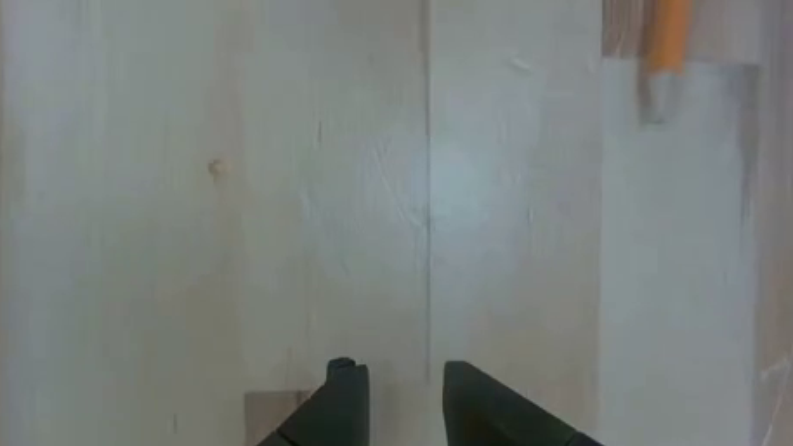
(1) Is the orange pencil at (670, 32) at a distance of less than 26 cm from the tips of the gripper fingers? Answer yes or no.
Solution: Yes
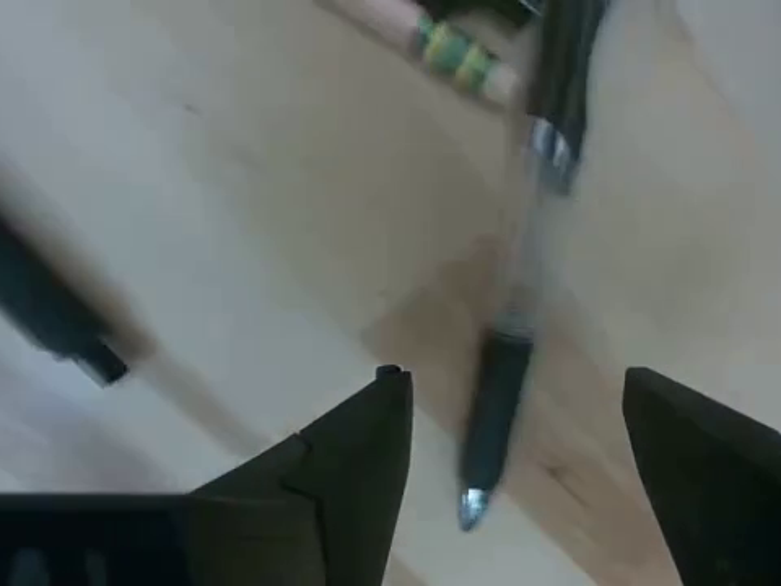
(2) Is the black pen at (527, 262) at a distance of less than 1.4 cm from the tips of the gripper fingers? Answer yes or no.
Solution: No
